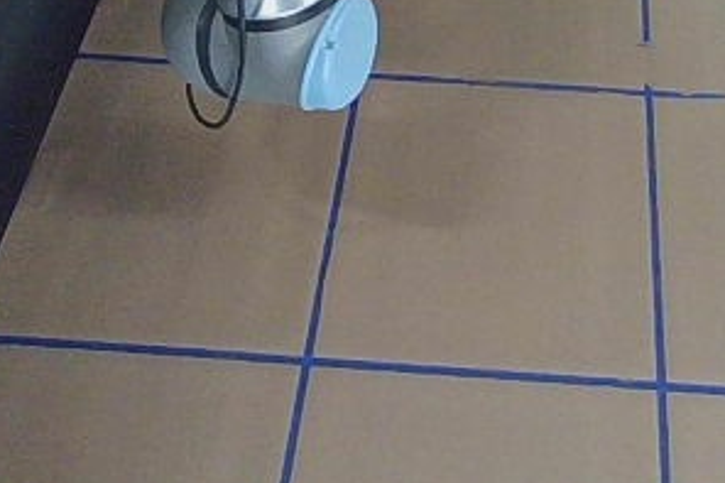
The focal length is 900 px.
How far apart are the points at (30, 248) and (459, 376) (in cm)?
54.8
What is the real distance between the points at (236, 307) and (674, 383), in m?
0.51
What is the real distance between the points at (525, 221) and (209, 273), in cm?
38.7
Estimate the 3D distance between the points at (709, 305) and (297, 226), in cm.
50.5
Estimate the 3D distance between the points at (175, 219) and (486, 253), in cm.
39.0
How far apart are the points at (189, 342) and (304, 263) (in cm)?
15.6
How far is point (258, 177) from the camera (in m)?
1.16
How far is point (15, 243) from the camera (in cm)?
110.9
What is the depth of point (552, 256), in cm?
109.8
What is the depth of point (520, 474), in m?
0.95
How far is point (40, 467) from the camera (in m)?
0.96
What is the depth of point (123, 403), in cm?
99.8
